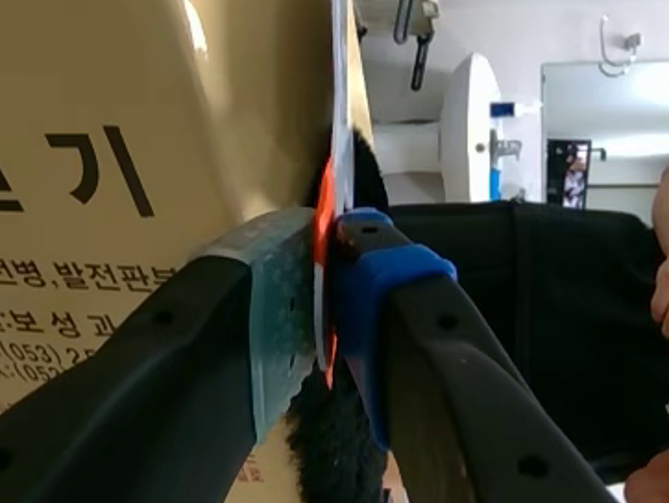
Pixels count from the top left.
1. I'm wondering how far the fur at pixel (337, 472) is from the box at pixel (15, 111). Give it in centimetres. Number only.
10.7
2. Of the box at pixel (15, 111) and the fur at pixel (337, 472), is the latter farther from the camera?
Yes.
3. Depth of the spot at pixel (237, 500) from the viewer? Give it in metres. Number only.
0.203
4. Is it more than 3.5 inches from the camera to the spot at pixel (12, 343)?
Yes.
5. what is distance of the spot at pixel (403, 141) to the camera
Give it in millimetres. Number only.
2251
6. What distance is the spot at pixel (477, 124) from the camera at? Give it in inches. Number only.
83.8
